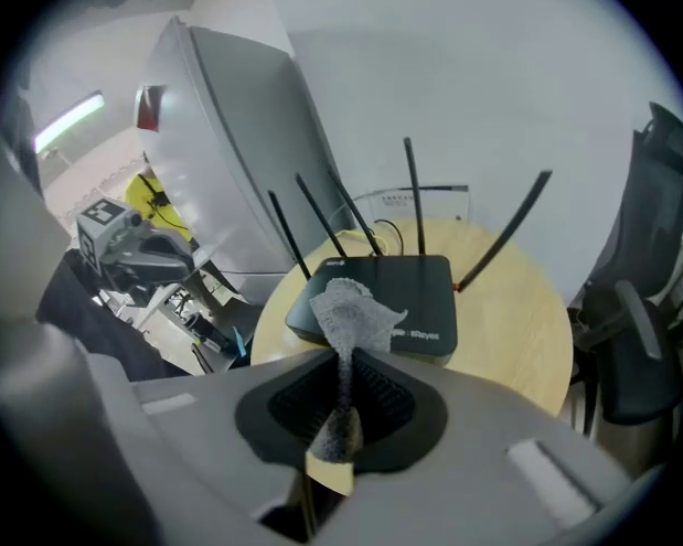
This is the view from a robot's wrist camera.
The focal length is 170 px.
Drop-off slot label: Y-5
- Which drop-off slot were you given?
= The drop-off slot is Y-5.
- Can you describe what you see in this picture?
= My gripper is holding a grey cloth in front of a black router with several antennas, with a refrigerator and an office chair nearby.
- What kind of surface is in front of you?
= It is a round table with a light wood-coloured top.
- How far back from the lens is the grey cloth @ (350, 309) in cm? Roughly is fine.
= 12
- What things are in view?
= Router, grey cloth, round table, refrigerator, office chair, gripper
